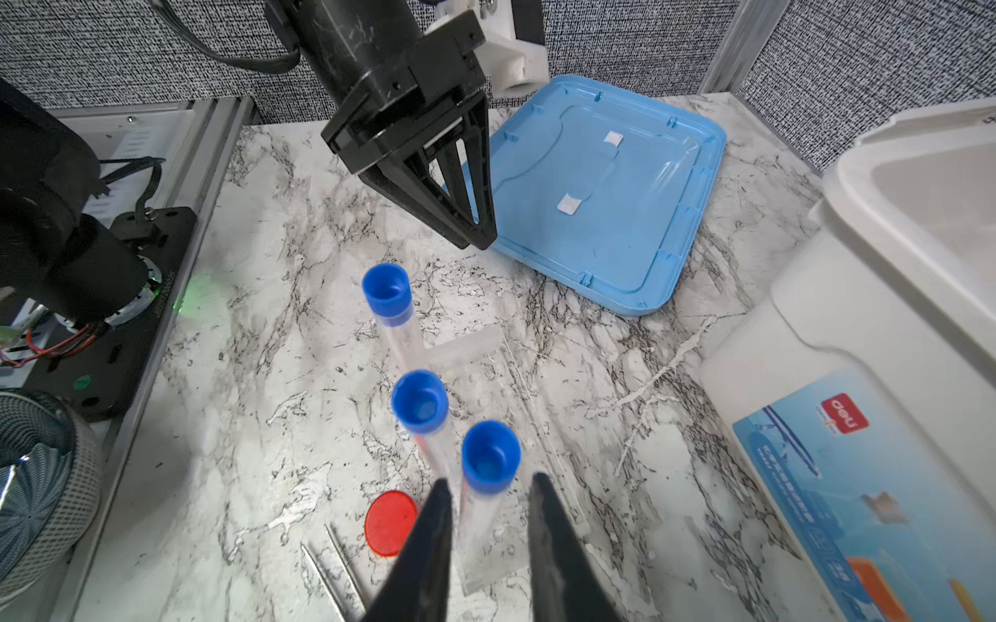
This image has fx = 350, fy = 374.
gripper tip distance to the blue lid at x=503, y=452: 0.8 inches.
